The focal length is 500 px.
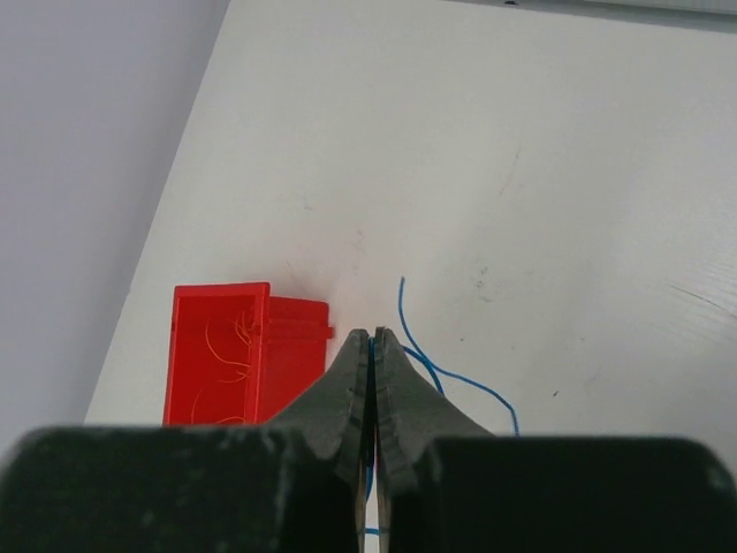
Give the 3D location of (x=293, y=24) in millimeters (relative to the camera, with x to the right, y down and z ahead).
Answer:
(-77, -257, 507)

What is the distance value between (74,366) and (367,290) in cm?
46.7

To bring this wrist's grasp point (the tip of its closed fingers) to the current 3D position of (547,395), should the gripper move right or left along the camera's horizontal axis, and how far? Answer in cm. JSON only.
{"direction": "right", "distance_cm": 11.0}

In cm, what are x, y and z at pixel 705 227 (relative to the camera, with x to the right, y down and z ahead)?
(18.5, -2.7, 26.9)

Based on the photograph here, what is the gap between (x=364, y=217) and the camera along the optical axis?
0.416 meters

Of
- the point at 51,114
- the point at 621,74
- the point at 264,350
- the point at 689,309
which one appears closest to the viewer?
the point at 689,309

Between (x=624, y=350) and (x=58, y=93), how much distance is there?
0.573m

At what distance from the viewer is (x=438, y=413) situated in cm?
8.5

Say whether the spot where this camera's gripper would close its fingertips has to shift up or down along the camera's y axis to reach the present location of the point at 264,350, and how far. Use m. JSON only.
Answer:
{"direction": "down", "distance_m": 0.035}

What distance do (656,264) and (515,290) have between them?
8.4cm

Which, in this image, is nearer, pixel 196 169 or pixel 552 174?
pixel 552 174

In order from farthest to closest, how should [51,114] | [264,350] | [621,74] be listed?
[51,114] → [264,350] → [621,74]

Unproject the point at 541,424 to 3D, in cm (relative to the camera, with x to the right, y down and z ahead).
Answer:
(10.7, 9.1, 30.5)

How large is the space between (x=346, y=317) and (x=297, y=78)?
24.6cm

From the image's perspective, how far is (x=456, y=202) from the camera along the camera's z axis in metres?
0.365

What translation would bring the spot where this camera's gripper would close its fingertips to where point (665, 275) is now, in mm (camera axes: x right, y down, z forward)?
(167, -18, 127)

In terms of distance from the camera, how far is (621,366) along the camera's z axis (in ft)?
0.929

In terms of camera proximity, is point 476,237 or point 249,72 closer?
point 476,237

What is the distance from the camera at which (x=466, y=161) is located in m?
0.365

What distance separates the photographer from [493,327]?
1.094 feet

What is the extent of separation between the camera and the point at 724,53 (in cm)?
27.6

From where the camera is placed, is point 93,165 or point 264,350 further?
point 93,165

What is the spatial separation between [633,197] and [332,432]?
280 mm

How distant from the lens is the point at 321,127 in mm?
461

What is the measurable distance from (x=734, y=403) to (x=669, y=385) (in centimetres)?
3.0

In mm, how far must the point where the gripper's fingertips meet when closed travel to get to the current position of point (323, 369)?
275

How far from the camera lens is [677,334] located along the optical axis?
10.59 inches
